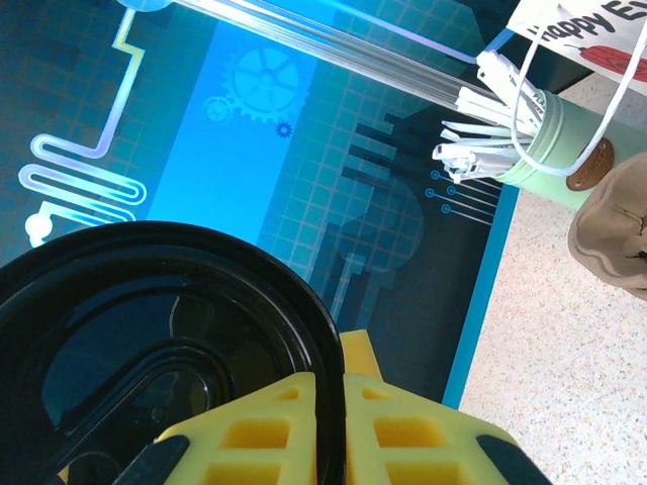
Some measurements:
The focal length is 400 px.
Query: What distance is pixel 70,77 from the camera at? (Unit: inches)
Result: 26.7
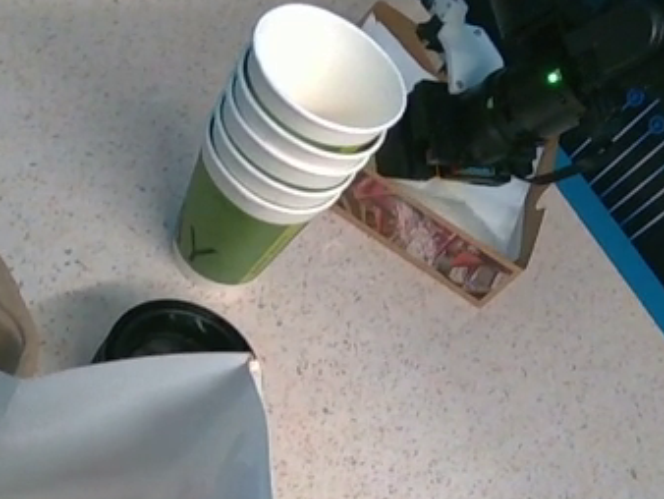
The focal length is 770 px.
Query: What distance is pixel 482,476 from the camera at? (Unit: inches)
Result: 20.7
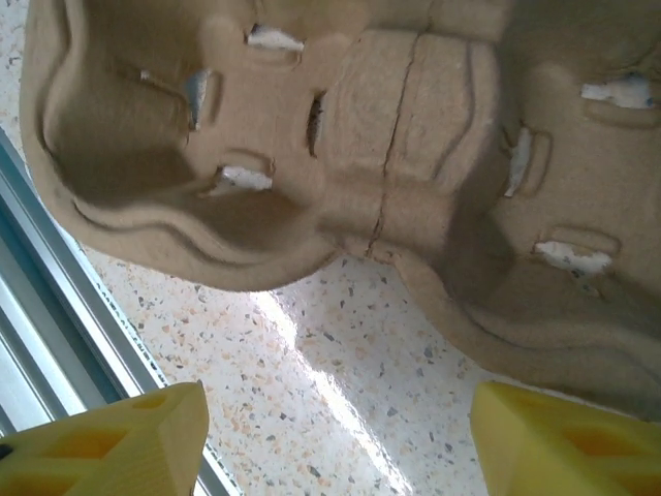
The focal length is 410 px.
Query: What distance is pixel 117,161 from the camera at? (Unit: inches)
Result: 4.7
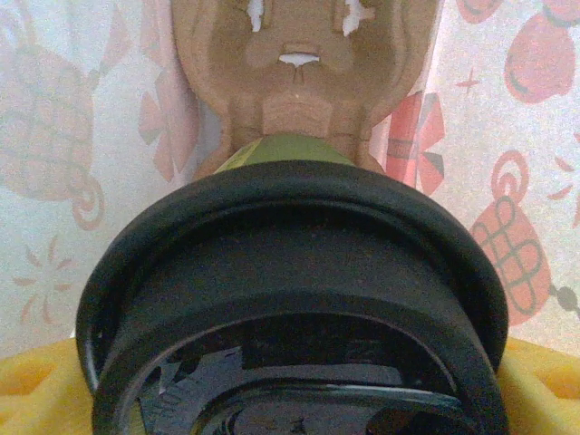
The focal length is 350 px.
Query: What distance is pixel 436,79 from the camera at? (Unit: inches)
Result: 5.6
